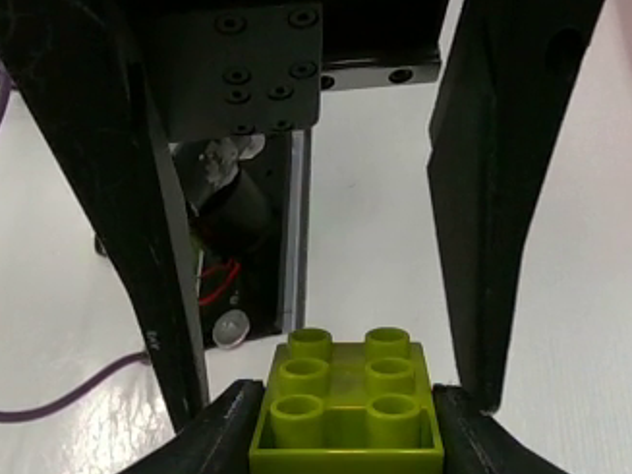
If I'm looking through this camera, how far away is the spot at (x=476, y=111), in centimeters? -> ~14.6 cm
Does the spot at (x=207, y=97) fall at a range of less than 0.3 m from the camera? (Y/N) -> Y
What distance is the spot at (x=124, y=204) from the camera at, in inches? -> ~5.5 in
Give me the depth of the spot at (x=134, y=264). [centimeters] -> ~14.3 cm
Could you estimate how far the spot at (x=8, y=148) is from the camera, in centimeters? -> ~84.0 cm
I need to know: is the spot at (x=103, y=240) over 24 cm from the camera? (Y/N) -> N
